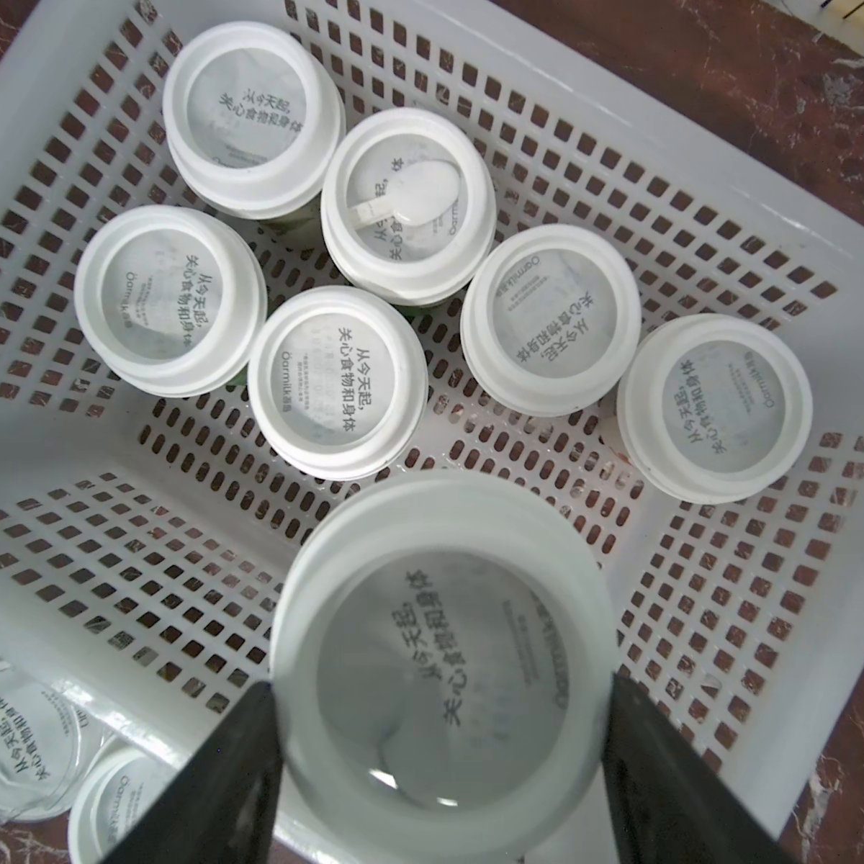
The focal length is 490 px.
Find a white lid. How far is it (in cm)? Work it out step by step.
Location: (168, 274)
Endpoints: (133, 384), (202, 213)
Size in pixels = √((202 − 133)² + (384 − 213)²) = 184 px
True size ≈ 6.7 cm
Distance = focal length × true size ÷ size in pixels = 490 × 6.7 ÷ 184 = 17.8 cm
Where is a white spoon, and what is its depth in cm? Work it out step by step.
Location: (423, 187)
Endpoints: (352, 226), (458, 173)
Size in pixels = √((458 − 352)² + (226 − 173)²) = 119 px
True size ≈ 4.7 cm
Distance = focal length × true size ÷ size in pixels = 490 × 4.7 ÷ 119 = 19.4 cm
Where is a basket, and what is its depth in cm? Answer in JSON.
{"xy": [92, 517], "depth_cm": 22.1}
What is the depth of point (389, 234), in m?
0.197
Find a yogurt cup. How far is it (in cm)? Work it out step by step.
Location: (337, 367)
Endpoints: (287, 460), (387, 305)
Size in pixels = √((387 − 287)² + (460 − 305)²) = 184 px
True size ≈ 6.7 cm
Distance = focal length × true size ÷ size in pixels = 490 × 6.7 ÷ 184 = 17.8 cm
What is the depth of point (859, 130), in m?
0.281
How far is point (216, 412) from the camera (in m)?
0.270
